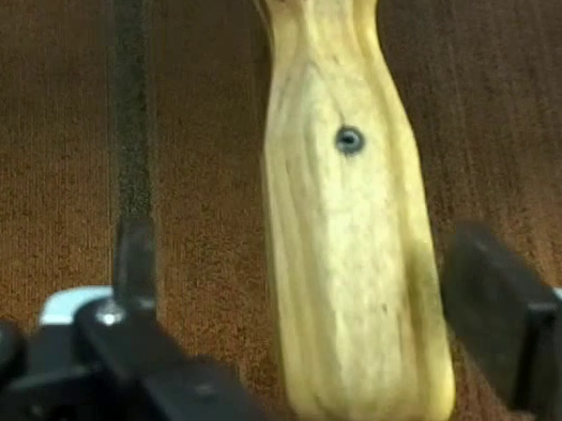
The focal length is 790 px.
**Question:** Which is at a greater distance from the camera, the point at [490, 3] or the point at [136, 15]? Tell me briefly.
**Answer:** The point at [490, 3], by depth.

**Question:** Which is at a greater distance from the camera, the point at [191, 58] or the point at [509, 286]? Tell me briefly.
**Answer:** The point at [191, 58], by depth.

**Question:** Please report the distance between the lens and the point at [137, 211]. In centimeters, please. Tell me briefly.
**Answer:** Depth: 107.1 cm.

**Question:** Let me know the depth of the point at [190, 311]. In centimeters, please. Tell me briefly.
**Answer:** Close to 106.0 cm.

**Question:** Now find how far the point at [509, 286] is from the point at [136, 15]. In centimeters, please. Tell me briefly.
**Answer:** 108.6 cm

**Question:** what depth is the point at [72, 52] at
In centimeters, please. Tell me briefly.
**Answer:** Roughly 109.7 cm from the viewpoint.

